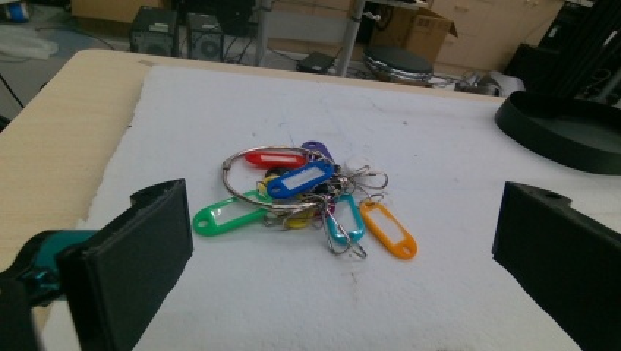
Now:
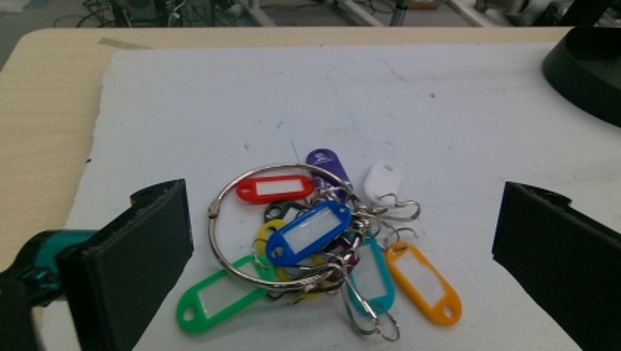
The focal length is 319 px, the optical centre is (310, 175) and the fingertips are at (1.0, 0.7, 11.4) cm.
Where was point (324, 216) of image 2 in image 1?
[312, 170]
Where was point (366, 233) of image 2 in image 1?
[345, 189]
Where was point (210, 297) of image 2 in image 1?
[220, 214]
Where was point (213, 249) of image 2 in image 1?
[225, 185]
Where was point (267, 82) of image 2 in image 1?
[272, 98]
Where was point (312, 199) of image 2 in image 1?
[304, 165]
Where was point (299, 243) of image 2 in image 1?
[292, 184]
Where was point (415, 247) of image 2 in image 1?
[383, 206]
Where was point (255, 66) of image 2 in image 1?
[263, 87]
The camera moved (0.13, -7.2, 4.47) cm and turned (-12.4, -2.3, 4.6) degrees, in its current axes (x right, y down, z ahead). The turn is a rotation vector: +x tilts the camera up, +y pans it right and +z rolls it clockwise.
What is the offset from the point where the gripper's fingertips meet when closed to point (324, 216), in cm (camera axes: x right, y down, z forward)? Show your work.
Match in image 1: (312, 170)
Lens distortion: small
Without the rotation = (312, 170) rotated by (12.4, 2.3, -4.6) degrees = (322, 99)
Parallax in y = 99 - 216 = -117 px
Pixels from centre = 99 - 175 = -76 px
Depth = (focal length * move down - pixels from centre * move ahead) / parallax = (319 * (-7.2) - (-76) * 4.47) / (-117) = (-2296.8 - (-339.72)) / (-117) = -1957.08 / (-117) = 16.7 cm
Right of the camera = (x - centre x) * depth / focal length = (324 - 310) * 16.7 / 319 = 0.7 cm
Down from the camera = (y - centre y) * depth / focal length = (216 - 175) * 16.7 / 319 = 2.1 cm
Offset = (right, down, depth) - fingertips = (0.7, 2.1, 16.7) - (1.0, 0.7, 11.4) = (-0.3, 1.4, 5.3) cm
Would the fingertips close on that exact spot? no
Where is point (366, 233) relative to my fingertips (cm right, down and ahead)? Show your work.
Match in image 1: (345, 189)
Lens distortion: small
Without the rotation = (345, 189) rotated by (12.4, 2.3, -4.6) degrees = (357, 116)
Parallax in y = 116 - 233 = -117 px
Pixels from centre = 116 - 175 = -59 px
Depth = (focal length * move down - pixels from centre * move ahead) / parallax = (319 * (-7.2) - (-59) * 4.47) / (-117) = (-2296.8 - (-263.73)) / (-117) = -2033.07 / (-117) = 17.4 cm
Right of the camera = (x - centre x) * depth / focal length = (366 - 310) * 17.4 / 319 = 3.1 cm
Down from the camera = (y - centre y) * depth / focal length = (233 - 175) * 17.4 / 319 = 3.2 cm
Offset = (right, down, depth) - fingertips = (3.1, 3.2, 17.4) - (1.0, 0.7, 11.4) = (2.1, 2.5, 6.0) cm
Would the fingertips close on that exact spot? no
